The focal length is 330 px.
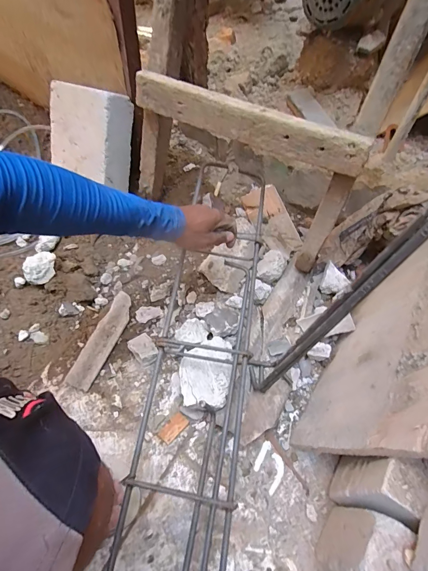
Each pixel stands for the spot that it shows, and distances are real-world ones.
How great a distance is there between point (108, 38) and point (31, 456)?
2.425ft

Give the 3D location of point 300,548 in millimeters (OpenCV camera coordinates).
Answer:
(129, 391, 490)

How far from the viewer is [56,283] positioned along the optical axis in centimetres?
71.8

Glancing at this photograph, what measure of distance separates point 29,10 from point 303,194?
73.7 cm

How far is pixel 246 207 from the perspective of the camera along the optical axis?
2.716 ft

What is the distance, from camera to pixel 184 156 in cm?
84.9

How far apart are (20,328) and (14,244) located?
0.24 m

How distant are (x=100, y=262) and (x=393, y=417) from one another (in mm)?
653

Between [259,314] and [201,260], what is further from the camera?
[201,260]

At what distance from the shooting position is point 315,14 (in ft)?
2.23

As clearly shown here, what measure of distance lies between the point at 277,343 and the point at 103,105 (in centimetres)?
57.9

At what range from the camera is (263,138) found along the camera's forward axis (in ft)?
1.83

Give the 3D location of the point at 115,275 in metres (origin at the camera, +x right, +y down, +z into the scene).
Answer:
(-0.227, -0.023, 0.758)

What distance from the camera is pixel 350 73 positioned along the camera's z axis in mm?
810

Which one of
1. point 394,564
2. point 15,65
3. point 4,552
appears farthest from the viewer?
point 15,65

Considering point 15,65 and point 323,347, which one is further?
point 15,65

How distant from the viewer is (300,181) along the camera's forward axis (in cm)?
79.7

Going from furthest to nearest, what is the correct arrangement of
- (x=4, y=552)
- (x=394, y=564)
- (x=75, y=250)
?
1. (x=75, y=250)
2. (x=394, y=564)
3. (x=4, y=552)

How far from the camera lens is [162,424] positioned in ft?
1.90

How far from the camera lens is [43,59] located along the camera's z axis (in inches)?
31.60

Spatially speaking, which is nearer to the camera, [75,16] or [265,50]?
[75,16]

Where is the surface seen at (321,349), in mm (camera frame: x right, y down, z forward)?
(204, 122, 626)

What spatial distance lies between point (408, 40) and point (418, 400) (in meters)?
0.46
